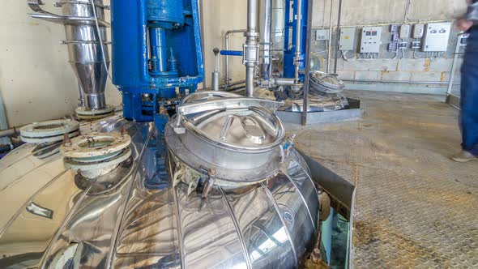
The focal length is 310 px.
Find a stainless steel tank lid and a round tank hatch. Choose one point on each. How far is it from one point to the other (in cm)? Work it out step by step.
Stainless steel tank lid: at (232, 121), depth ≈ 147.1 cm
Round tank hatch: at (228, 136), depth ≈ 142.6 cm
Offset in the image plane ≈ 7.5 cm
Depth offset = 147.1 - 142.6 = 4.5 cm
Distance = √(offset in the image plane² + depth offset²) = √(7.5² + 4.5²) = 8.7 cm
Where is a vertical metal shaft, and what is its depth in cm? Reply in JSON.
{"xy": [215, 70], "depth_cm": 231.2}
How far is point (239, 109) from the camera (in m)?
1.54
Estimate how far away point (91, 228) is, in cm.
125.8
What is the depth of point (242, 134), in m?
1.44
